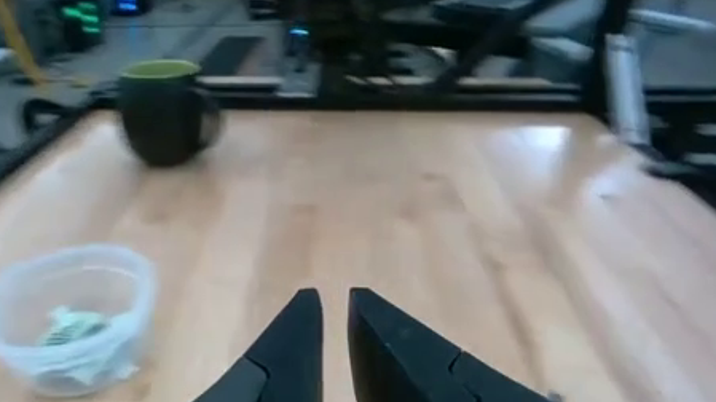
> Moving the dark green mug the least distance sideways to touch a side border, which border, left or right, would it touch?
left
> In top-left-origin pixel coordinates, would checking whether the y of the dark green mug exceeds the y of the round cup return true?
no
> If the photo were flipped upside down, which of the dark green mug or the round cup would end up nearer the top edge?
the round cup
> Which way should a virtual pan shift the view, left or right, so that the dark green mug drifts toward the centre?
left
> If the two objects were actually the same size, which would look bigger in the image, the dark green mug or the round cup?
the round cup
